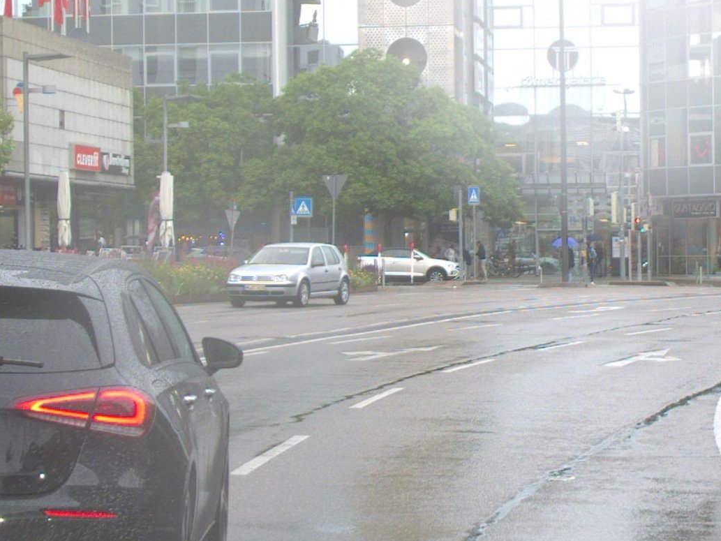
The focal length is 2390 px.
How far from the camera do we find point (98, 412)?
760 centimetres

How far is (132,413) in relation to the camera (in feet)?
24.8

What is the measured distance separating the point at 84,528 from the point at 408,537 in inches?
211

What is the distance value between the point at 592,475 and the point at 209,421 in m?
8.54

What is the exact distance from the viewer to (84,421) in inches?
294

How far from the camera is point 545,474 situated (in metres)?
15.8

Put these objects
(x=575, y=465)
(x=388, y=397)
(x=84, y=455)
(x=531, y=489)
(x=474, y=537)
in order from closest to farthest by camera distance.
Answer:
(x=84, y=455)
(x=474, y=537)
(x=531, y=489)
(x=575, y=465)
(x=388, y=397)

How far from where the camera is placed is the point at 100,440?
7.56 m

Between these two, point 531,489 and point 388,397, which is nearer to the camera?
point 531,489

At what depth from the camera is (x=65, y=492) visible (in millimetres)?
7507

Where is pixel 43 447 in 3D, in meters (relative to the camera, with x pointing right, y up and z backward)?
(-1.00, -0.56, -7.54)

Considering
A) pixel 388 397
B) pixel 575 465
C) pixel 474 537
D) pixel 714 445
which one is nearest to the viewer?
pixel 474 537

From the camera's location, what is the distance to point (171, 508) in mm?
7583

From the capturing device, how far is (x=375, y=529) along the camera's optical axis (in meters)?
12.9

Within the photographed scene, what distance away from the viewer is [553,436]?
18892 mm

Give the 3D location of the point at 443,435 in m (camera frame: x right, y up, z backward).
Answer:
(0.64, -1.26, -18.48)

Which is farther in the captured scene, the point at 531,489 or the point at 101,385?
the point at 531,489

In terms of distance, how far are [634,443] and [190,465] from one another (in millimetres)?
10837

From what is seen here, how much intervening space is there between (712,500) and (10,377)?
7556 mm

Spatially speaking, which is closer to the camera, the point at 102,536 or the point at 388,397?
the point at 102,536

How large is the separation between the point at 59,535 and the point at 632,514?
6.75 metres

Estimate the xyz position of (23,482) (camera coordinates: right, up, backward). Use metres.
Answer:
(-1.06, -0.66, -7.49)

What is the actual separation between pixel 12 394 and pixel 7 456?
20cm
